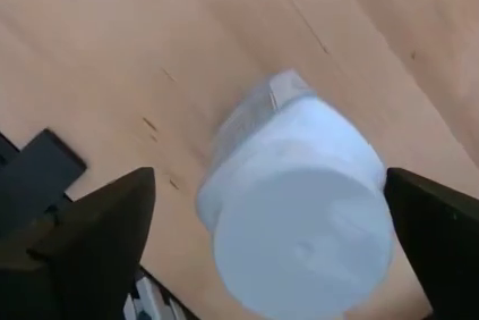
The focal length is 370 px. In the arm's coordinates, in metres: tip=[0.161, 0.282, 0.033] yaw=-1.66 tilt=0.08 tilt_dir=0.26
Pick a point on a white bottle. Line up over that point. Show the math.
White bottle: at (293, 208)
Going straight down, the gripper lands at: (275, 180)
Offset right in the image ≈ 0.001 m
Offset up in the image ≈ 0.008 m (as if seen from straight overhead; perspective puts the point's pixel below the landing spot)
Image right, in the arm's axes = (cos(yaw), sin(yaw)) = (cos(-1.66), sin(-1.66)) = (-0.089, -0.996)
Image up, in the arm's axes = (-sin(yaw), cos(yaw)) = (0.996, -0.089)
Move = offset right * image right + offset up * image up = 0.001 * (-0.089, -0.996) + 0.008 * (0.996, -0.089) = (0.008, -0.002) m
Target = tip + move = (0.161, 0.282) + (0.008, -0.002) = (0.169, 0.280) m
Length of the move = sqrt(0.008^2 + (-0.002)^2) = 0.008 m
Already lined up (within 0.02 m)? 0.008 < 0.02, so yes
